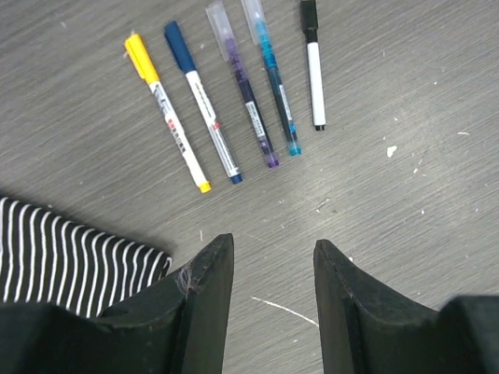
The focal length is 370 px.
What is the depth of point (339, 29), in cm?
30.2
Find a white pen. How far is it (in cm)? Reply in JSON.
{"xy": [307, 3], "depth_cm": 28.8}
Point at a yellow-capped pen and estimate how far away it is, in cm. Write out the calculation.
Location: (135, 47)
Edge pixels: (130, 36), (203, 193)
Size in the image = sqrt((203 - 130)**2 + (193 - 36)**2) = 173 px
True size ~ 13.9 cm
Depth = focal length * true size / size in the image = 370 * 13.9 / 173 = 29.7 cm
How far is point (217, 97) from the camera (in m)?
0.310
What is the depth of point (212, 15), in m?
0.296
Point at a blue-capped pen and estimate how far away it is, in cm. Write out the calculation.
Location: (173, 33)
Edge pixels: (168, 23), (236, 183)
Size in the image = sqrt((236 - 168)**2 + (183 - 23)**2) = 174 px
True size ~ 14.0 cm
Depth = focal length * true size / size in the image = 370 * 14.0 / 174 = 29.8 cm
